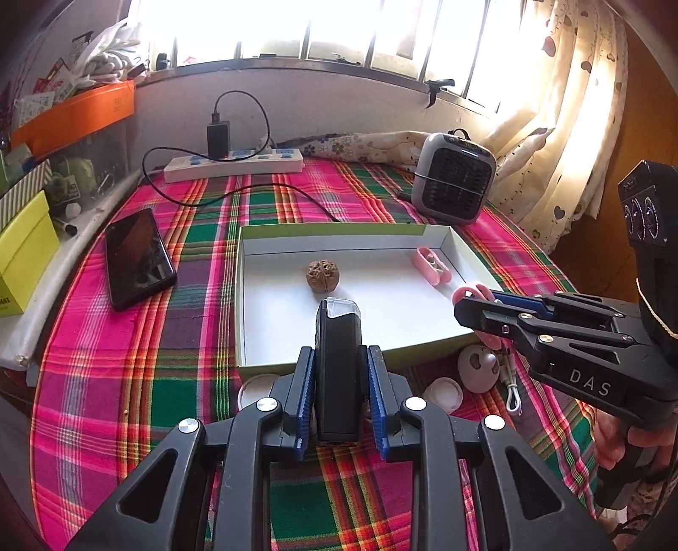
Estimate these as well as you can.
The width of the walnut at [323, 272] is 2.8 cm.
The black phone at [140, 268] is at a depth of 20.4 cm.
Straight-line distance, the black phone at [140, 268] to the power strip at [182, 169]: 24.8 cm.
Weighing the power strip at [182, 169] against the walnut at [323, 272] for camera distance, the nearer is the walnut.
